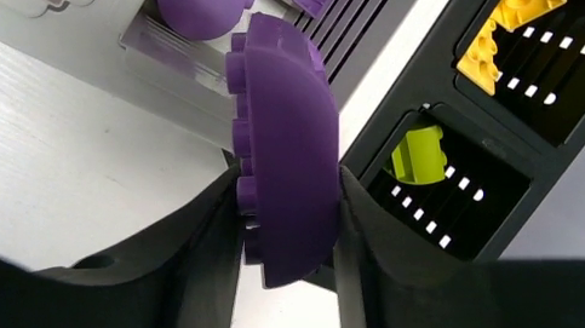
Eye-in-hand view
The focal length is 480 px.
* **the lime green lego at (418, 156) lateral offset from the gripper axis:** 60 mm to the right.
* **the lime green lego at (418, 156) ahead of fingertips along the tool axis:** 54 mm.
